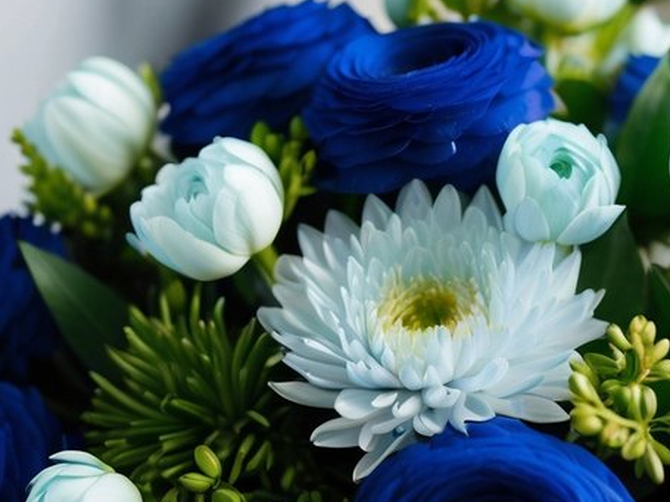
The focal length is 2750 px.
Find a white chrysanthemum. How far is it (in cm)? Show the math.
Position in the image: (424, 320)
Edge pixels: (271, 331), (594, 309)
Size in the image = sqrt((594 - 271)^2 + (331 - 309)^2) = 324 px
True size ≈ 8.9 cm
Distance from the camera = focal length * true size / size in the image = 2750 * 8.9 / 324 = 75.5 cm
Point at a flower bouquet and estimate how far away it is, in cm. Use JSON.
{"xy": [445, 426], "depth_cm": 74.5}
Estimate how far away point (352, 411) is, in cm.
74.5
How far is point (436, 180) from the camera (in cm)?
79.4
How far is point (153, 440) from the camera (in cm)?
79.5
